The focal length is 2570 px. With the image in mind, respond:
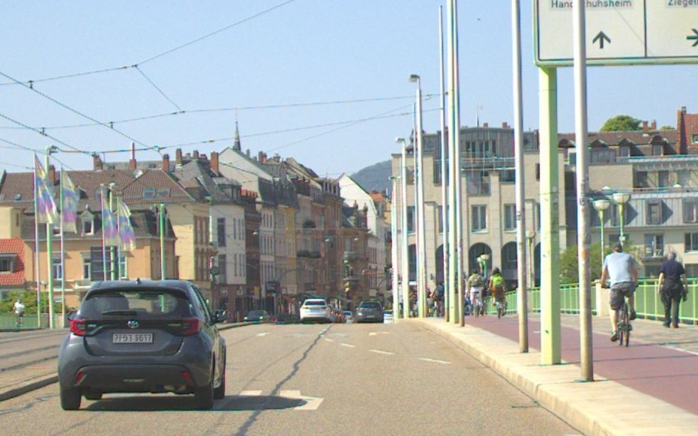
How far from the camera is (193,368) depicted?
92.6 ft

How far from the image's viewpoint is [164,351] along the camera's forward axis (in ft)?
92.6

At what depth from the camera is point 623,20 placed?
36.3 metres

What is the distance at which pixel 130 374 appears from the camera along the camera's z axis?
1124 inches

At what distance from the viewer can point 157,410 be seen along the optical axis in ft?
87.5

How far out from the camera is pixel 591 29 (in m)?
36.3
